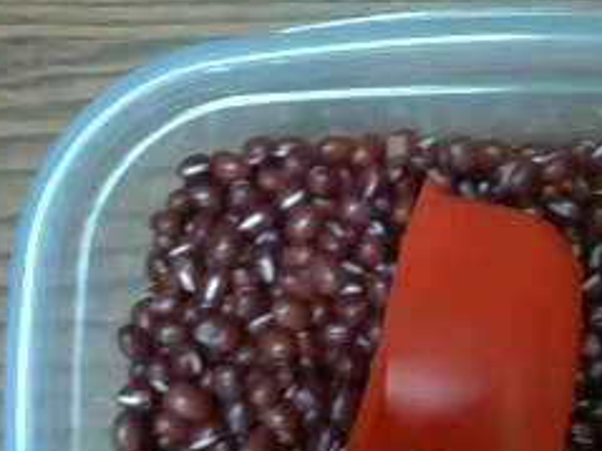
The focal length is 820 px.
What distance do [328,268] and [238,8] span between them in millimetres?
89

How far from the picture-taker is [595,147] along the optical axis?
0.518 feet

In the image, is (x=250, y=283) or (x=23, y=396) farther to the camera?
(x=250, y=283)

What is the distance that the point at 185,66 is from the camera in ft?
0.435

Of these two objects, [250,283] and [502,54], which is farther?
[250,283]

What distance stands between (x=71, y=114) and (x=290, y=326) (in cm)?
9.7

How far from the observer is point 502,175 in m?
0.156

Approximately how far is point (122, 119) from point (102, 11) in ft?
0.310

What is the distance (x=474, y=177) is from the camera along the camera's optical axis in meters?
0.154

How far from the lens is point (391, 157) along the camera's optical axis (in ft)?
0.509

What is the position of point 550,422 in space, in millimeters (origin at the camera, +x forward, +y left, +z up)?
(126, -39, -31)

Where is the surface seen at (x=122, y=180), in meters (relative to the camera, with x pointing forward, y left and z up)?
(0.152, 0.032, 0.008)

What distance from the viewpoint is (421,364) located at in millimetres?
120

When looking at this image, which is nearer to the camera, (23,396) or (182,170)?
(23,396)

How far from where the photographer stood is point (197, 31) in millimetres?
213

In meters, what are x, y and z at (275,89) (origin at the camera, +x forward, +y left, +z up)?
(0.137, 0.004, 0.023)

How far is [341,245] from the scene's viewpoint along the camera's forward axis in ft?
0.507

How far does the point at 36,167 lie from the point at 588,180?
5.43 inches

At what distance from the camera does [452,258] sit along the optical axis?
12.8cm

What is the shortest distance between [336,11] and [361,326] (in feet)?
0.298
